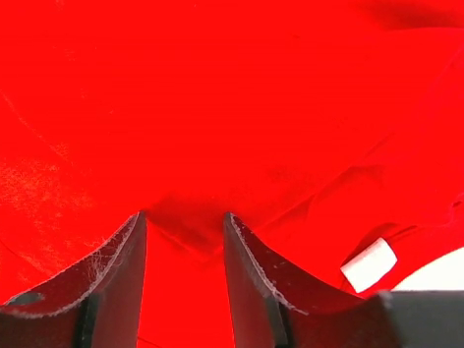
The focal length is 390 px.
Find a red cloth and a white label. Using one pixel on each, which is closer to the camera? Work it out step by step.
Red cloth: pixel (303, 85), depth ≈ 15.2 cm
White label: pixel (375, 261), depth ≈ 18.8 cm
Compare the depths: 15.2 < 18.8
Closer: red cloth
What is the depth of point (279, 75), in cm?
15.2
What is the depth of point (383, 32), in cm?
15.2
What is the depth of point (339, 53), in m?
0.150
